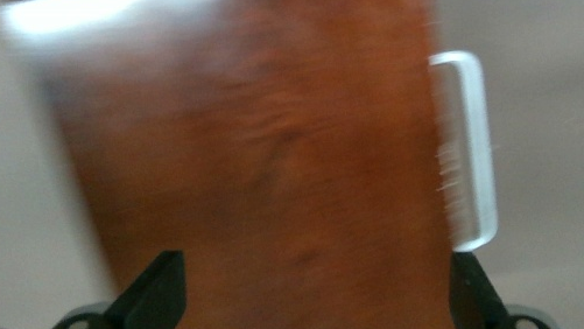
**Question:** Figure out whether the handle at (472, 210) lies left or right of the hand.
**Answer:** right

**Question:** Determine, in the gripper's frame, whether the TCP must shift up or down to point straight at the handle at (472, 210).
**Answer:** down

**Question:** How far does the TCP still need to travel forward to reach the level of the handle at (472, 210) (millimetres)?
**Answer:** 368

